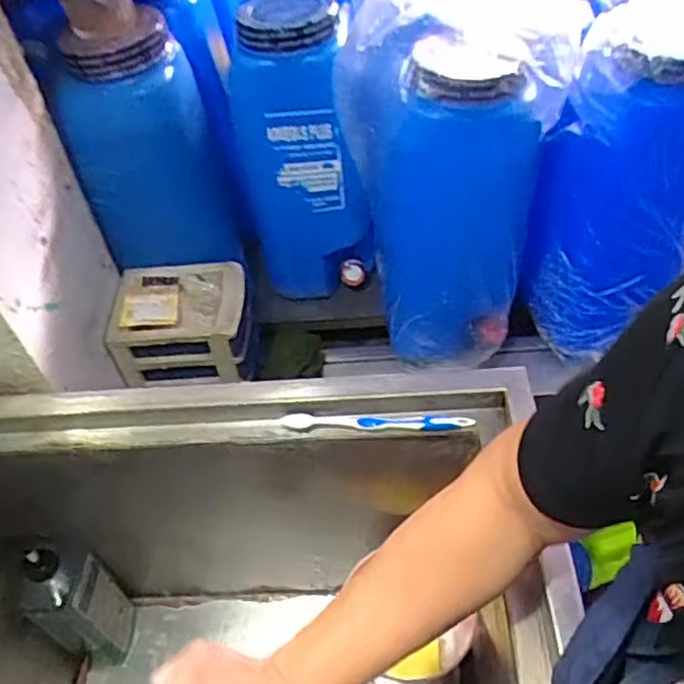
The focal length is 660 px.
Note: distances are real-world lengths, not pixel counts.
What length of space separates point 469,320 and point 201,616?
0.536m

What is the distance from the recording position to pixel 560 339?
902 millimetres

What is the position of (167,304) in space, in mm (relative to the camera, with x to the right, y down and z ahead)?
(-219, -47, 836)

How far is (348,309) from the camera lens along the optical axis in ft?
3.321

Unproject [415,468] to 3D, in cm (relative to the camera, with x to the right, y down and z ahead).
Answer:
(7.4, 12.7, 65.5)

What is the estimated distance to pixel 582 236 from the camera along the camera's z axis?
2.573ft

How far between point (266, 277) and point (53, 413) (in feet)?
1.303

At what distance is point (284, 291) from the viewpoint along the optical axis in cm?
98.9

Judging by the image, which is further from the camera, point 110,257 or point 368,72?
point 110,257

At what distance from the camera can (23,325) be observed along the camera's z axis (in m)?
0.639

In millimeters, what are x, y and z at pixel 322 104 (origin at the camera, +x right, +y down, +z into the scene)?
(-22, -281, 797)

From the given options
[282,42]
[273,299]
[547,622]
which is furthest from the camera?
[273,299]

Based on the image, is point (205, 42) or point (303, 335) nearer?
point (205, 42)

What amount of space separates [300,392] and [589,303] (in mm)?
429

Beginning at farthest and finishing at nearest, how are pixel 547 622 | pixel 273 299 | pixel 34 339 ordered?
pixel 273 299 > pixel 34 339 > pixel 547 622

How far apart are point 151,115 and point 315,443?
17.14 inches

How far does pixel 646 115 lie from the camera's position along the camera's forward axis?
67.3 cm

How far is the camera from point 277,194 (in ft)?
2.872

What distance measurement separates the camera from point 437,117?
0.677 m

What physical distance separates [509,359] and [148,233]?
0.521 m

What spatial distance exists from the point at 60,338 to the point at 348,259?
427 millimetres

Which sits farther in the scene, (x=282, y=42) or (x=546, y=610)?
(x=282, y=42)

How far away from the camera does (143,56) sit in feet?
2.433
